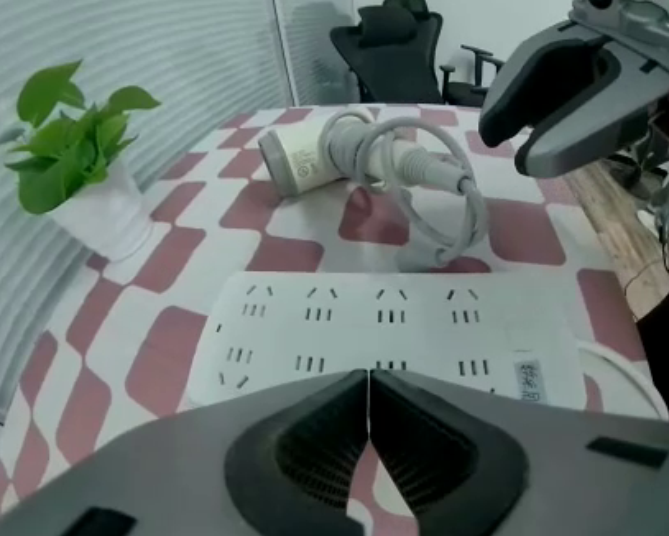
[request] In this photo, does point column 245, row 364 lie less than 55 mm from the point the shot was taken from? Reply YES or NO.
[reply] NO.
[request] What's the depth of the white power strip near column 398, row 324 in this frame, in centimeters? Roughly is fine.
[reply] From the viewpoint of this photo, the white power strip near column 398, row 324 is 13 cm away.
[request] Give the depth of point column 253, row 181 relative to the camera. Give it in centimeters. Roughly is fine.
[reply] Point column 253, row 181 appears at a camera distance of 31 cm.
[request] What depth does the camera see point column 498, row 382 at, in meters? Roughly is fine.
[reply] Point column 498, row 382 is at a depth of 0.10 m.
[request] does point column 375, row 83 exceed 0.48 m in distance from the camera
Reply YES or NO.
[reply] YES.
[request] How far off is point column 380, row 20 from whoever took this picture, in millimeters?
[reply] Looking through the camera, point column 380, row 20 is about 719 mm away.
